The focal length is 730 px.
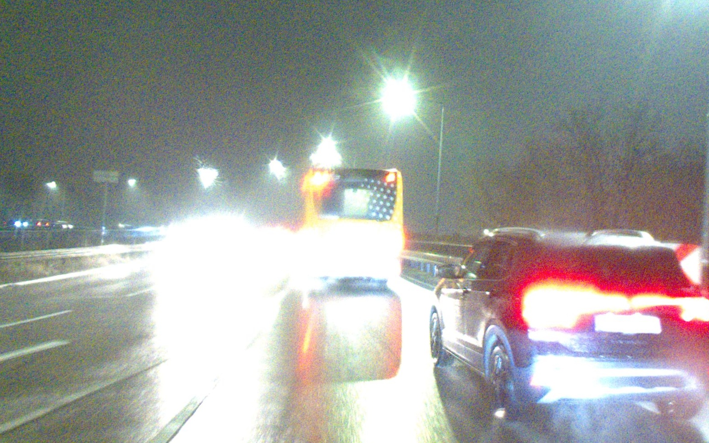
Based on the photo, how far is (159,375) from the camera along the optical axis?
26.3 feet

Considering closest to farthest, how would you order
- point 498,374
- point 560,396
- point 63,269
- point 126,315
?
point 560,396, point 498,374, point 126,315, point 63,269

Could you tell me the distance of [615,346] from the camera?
199 inches

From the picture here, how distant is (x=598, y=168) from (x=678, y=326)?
3315cm

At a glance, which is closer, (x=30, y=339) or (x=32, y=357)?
(x=32, y=357)

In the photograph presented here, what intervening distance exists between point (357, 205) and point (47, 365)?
34.8 feet

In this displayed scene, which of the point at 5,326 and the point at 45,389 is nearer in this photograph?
the point at 45,389

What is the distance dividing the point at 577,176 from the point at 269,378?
31732 mm

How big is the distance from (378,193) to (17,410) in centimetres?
1281

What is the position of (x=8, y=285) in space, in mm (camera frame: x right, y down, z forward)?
(-8975, 1590, 19421)

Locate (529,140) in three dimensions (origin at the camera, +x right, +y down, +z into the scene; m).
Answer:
(9.27, -4.11, 38.78)

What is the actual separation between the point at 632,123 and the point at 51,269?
30149 mm

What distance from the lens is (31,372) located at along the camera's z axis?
827 cm

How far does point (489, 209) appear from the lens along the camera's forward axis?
134ft

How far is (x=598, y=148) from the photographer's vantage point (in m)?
35.7

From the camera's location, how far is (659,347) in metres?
5.10

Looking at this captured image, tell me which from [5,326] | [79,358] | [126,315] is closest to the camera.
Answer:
[79,358]

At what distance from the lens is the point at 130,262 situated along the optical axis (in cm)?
3013

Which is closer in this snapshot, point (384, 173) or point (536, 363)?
point (536, 363)

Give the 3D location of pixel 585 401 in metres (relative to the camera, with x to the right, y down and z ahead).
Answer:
(1.58, 1.17, 4.96)

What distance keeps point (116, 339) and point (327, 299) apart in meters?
7.99

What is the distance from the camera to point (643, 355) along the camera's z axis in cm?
506

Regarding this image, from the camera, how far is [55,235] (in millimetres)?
31297
